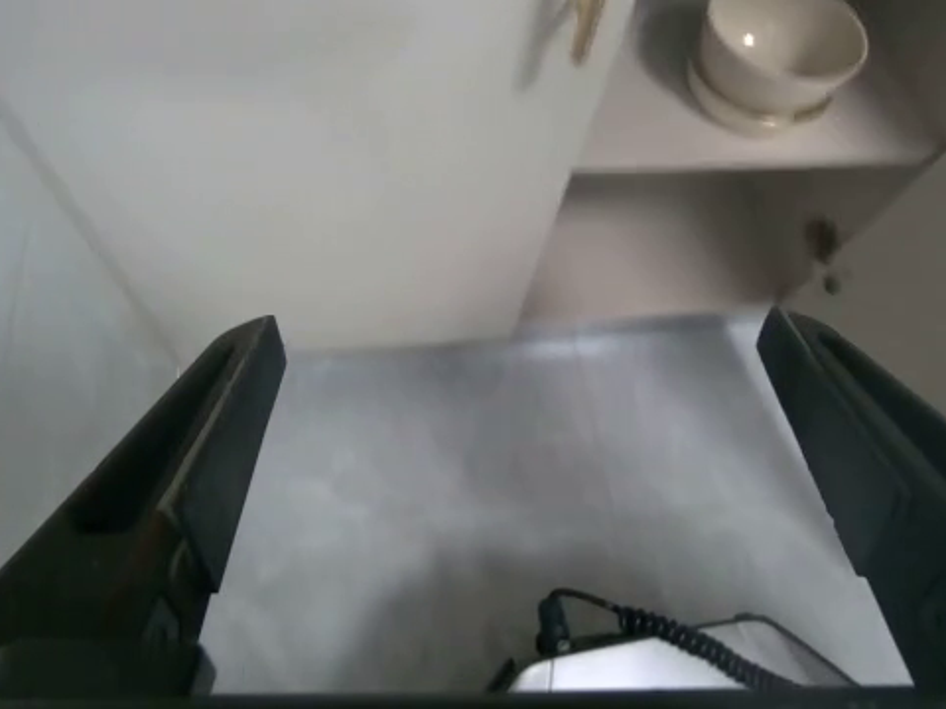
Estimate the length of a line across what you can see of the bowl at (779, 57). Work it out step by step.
True size: about 14.2 cm
Opposite edges: (698, 57), (866, 57)
Size in the image = 866 - 698 = 168 px
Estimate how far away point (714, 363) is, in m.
0.95
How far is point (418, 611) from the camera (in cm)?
75.4
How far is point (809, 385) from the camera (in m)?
0.11
